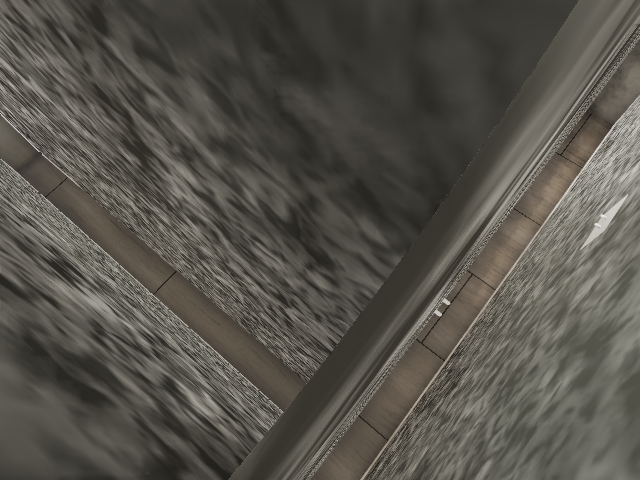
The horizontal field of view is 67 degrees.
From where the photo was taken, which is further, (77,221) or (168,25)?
(77,221)

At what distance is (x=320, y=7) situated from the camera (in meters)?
0.127

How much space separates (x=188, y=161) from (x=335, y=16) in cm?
25.3

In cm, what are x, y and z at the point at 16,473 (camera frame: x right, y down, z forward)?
(-5.4, 4.1, 8.5)

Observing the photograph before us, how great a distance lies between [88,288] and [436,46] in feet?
1.246

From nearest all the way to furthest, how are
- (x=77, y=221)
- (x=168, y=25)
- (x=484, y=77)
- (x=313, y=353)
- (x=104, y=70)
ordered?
(x=484, y=77) < (x=168, y=25) < (x=104, y=70) < (x=313, y=353) < (x=77, y=221)

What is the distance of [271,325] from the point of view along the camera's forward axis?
90.3 cm

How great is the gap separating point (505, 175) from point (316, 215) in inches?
8.35

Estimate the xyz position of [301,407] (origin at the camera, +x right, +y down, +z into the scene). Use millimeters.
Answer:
(-1, 8, 23)

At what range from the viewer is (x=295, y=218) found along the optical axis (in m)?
0.285

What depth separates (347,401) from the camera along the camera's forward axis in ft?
0.215

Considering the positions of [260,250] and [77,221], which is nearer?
[260,250]

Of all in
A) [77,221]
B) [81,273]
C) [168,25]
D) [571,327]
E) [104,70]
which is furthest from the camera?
[77,221]

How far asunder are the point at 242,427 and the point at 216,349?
4.392 feet

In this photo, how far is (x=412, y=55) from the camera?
0.117 m

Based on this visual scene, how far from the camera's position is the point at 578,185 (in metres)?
1.556

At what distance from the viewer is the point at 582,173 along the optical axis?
1739 millimetres

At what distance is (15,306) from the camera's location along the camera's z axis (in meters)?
0.180

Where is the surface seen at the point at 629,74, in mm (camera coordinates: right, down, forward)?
(1143, -611, 1772)

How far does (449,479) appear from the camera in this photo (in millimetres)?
532

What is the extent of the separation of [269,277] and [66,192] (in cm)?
175.3

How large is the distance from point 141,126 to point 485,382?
23.78 inches

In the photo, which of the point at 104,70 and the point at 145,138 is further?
the point at 145,138
